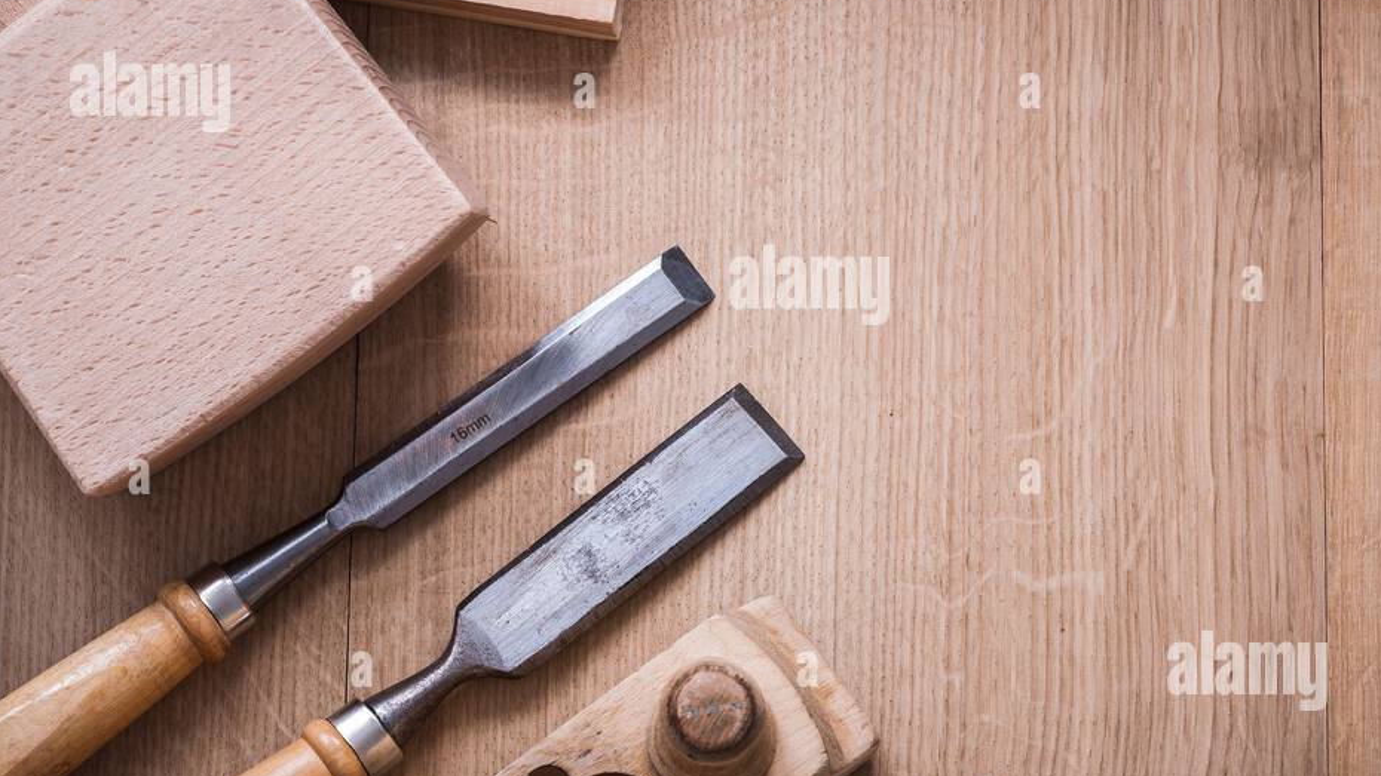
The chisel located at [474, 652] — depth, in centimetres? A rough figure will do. 48
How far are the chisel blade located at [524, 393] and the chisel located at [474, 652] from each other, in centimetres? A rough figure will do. 7
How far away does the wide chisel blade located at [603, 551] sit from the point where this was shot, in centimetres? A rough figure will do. 49
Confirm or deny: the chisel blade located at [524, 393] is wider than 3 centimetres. nope
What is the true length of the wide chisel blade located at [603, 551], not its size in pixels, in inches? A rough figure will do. 5
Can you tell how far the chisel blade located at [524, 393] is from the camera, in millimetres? 490
